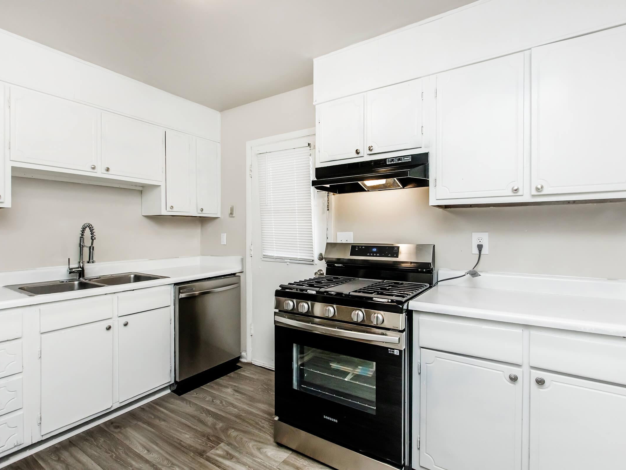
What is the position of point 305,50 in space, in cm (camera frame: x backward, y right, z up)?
(-236, -5, 133)

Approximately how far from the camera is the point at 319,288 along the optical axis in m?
1.98

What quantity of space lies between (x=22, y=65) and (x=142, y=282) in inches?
63.8

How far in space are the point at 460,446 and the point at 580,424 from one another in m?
0.53

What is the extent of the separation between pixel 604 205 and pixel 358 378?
5.37 ft

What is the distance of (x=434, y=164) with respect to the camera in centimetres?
196

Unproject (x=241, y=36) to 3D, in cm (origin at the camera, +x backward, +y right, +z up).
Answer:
(-219, -48, 132)

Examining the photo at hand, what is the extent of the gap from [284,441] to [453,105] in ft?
7.45

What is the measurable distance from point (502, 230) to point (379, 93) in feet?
3.88

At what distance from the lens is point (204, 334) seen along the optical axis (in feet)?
9.42

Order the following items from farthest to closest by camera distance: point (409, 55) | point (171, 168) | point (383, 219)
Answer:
point (171, 168) > point (383, 219) > point (409, 55)

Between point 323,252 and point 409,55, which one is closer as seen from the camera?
point 409,55

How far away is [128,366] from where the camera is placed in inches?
94.6

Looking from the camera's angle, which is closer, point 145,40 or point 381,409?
point 381,409

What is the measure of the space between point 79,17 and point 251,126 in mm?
1555

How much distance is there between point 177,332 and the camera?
2682 millimetres

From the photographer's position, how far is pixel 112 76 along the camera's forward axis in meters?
2.64

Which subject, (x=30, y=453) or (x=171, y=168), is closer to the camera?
(x=30, y=453)

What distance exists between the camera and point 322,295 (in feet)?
6.21

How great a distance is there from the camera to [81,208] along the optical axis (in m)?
2.74

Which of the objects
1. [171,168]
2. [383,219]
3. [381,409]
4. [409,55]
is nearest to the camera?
[381,409]

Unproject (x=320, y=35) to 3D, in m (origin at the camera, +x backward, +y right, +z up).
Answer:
(-2.17, 0.05, 1.33)

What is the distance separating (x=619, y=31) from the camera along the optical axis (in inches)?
59.1
